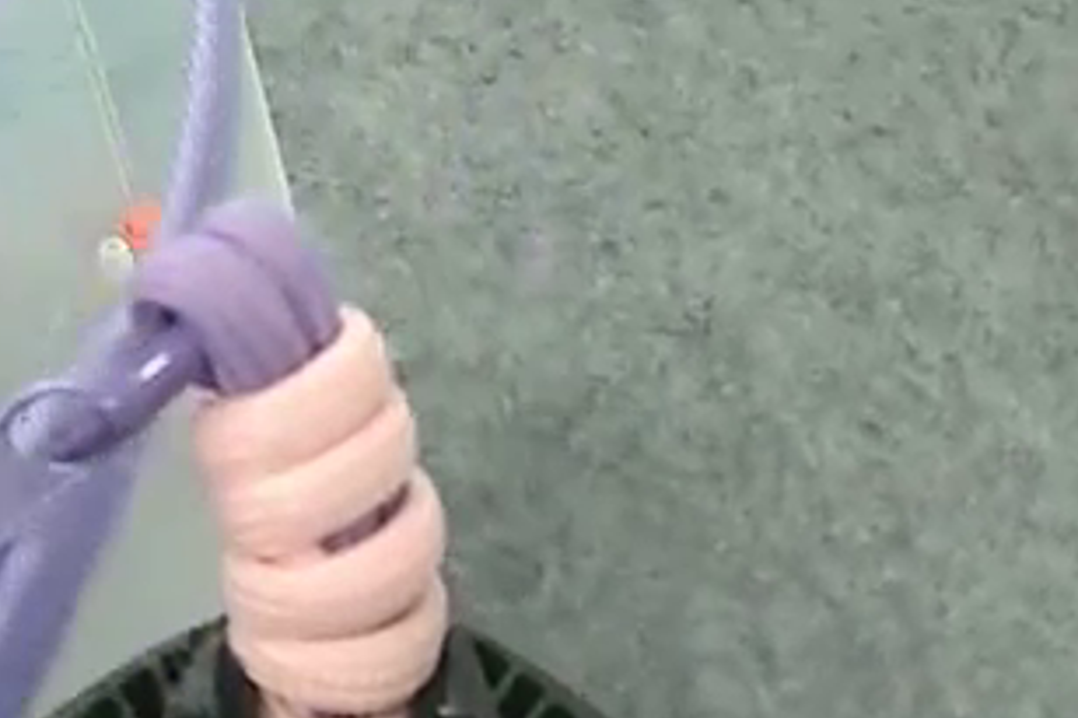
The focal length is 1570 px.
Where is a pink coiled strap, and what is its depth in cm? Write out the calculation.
Pixel: (316, 502)
Endpoints: (229, 625), (449, 607)
Apparent size = √((449 − 229)² + (625 − 607)²) = 221 px
True size ≈ 1.6 cm
Distance from the camera = focal length × true size ÷ apparent size = 1570 × 1.6 ÷ 221 = 11.4 cm
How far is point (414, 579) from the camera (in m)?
0.113
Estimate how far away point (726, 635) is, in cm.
36.6
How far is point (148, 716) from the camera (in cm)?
11.9
